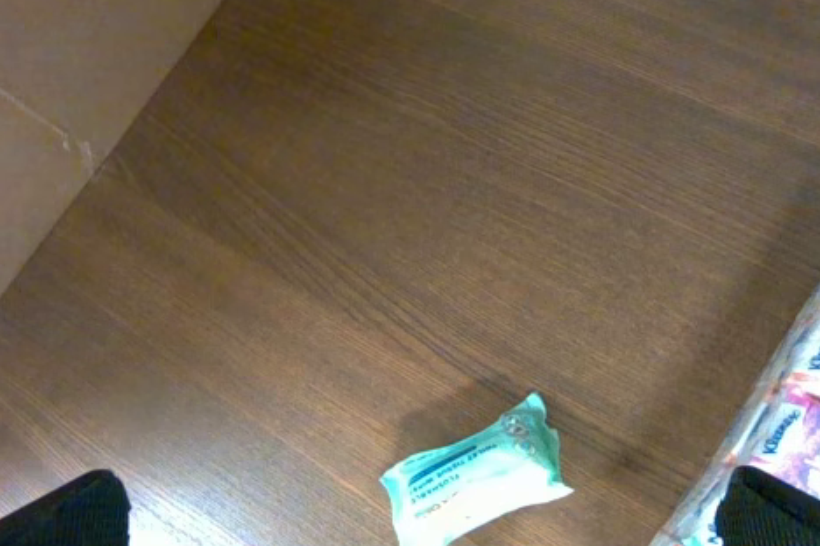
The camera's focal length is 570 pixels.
**Question:** gripper pushed 0.4 m where it points... still short of the teal wipes packet @ <466, 482>?
**Answer:** No.

**Question:** How far must I translate sideways so my jaws align with the teal wipes packet @ <466, 482>, in metres?
**Answer:** Right 0.013 m.

